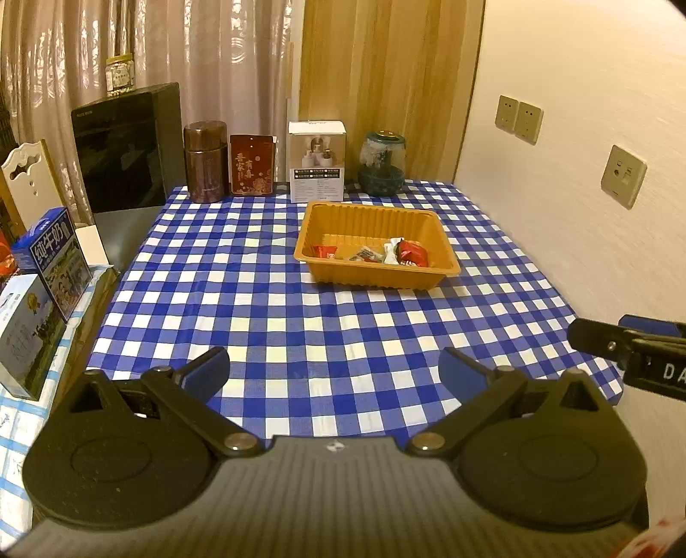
The orange ribbed plastic tray at (348, 227) or the brown cylindrical tin at (206, 144): which is wider in real life? The orange ribbed plastic tray
Which direction in the image, down or up, should the blue-and-white checked cloth at (325, 359) be moved toward the orange ribbed plastic tray at (348, 227)? Up
The orange ribbed plastic tray at (348, 227) is the destination. Which way should the brown cylindrical tin at (206, 144) be pushed: left or right? Right
Considering only the image's vertical axis, to reach the brown cylindrical tin at (206, 144), which way does the blue-and-white checked cloth at (325, 359) need to move? Up
Seen from the wrist camera, is moving the blue-and-white checked cloth at (325, 359) toward the brown cylindrical tin at (206, 144) a move to the right or to the left? Left
If the robot picked up the brown cylindrical tin at (206, 144) and carried it to the blue-and-white checked cloth at (325, 359), would that object end up farther from the camera or closer to it than where it started? Closer
Toward the orange ribbed plastic tray at (348, 227): does the blue-and-white checked cloth at (325, 359) go closer to the camera or farther from the camera? Farther
